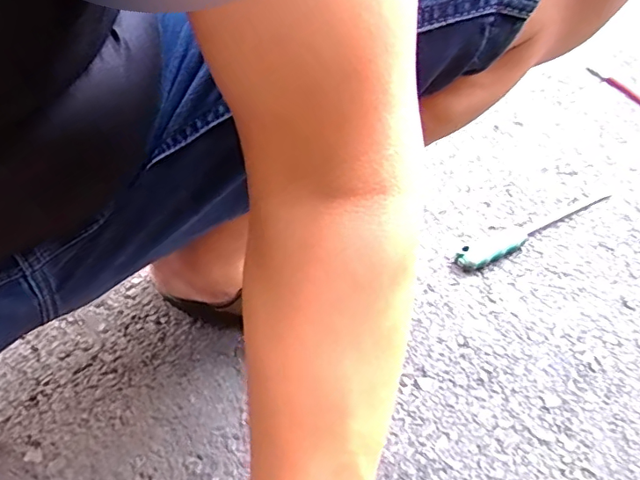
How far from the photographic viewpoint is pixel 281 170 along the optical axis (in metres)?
0.199

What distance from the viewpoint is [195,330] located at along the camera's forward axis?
1.735 feet

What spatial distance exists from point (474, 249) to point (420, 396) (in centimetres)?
19.0

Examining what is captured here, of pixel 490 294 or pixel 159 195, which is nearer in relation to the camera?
pixel 159 195

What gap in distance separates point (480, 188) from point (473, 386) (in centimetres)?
28.5

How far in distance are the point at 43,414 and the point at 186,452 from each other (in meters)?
0.135

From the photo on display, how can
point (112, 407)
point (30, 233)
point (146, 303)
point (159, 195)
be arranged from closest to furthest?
point (30, 233) → point (159, 195) → point (112, 407) → point (146, 303)

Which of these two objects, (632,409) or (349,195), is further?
(632,409)

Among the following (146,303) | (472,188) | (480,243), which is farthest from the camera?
(472,188)

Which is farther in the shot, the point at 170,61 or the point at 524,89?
the point at 524,89

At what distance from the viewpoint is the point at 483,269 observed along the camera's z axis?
587 mm

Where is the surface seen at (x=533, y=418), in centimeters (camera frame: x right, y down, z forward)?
(19.9, 16.7, 48.0)

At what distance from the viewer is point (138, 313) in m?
0.540

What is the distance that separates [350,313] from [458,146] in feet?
1.926

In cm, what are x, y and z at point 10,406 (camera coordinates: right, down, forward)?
(-27.6, 14.9, 47.2)

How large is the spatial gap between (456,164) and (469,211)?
0.286 ft

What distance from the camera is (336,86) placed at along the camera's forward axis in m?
0.168

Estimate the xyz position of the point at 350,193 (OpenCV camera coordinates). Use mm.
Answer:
(11, -17, 196)

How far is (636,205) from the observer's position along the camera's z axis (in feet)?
2.221

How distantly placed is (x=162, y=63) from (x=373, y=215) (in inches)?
6.26

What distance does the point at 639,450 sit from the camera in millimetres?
461

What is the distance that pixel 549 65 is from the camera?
30.82 inches

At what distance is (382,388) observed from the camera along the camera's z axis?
21.9 centimetres
